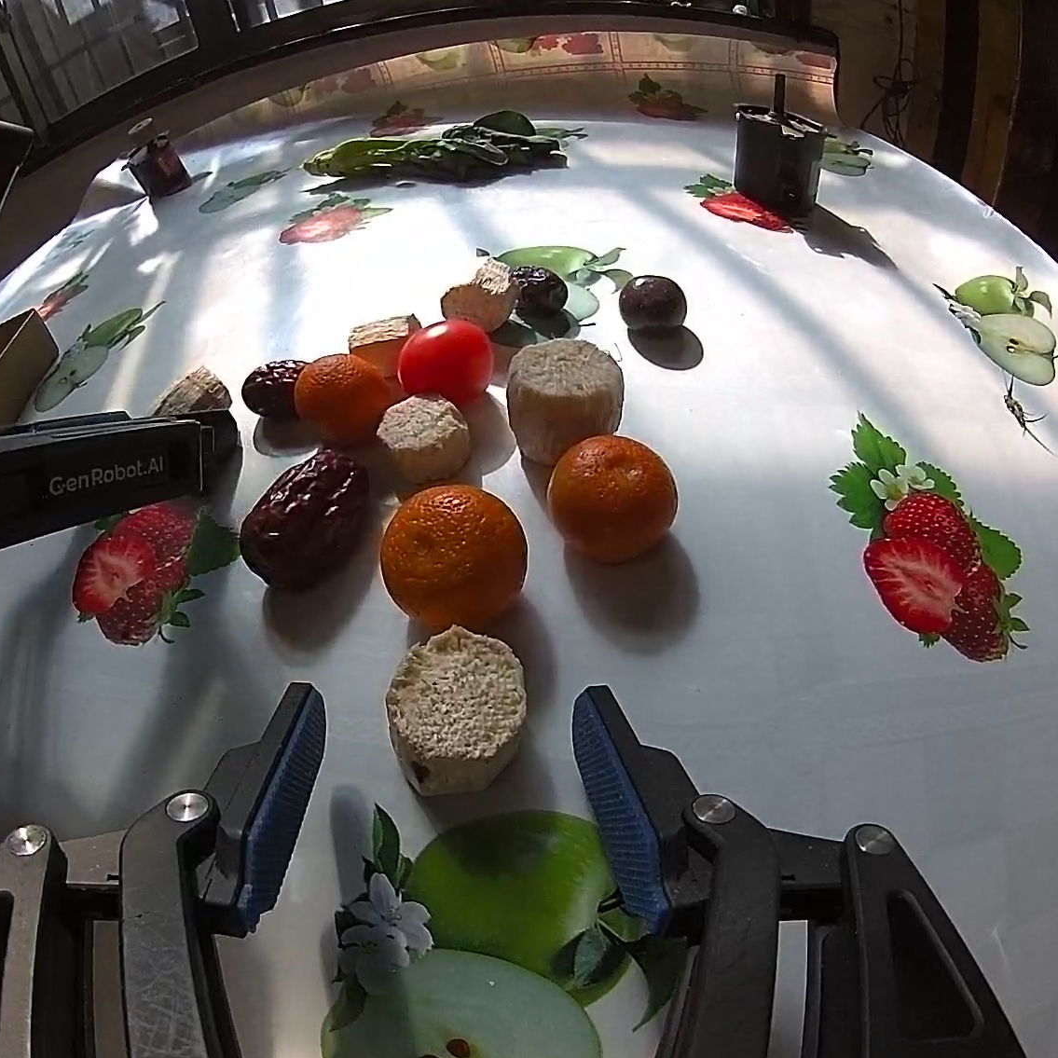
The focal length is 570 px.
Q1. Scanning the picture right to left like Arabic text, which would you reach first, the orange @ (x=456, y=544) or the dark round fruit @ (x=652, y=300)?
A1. The dark round fruit.

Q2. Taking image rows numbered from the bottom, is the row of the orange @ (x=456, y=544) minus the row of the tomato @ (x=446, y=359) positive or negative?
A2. Negative.

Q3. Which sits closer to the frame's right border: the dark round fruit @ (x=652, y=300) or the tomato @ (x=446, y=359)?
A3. The dark round fruit.

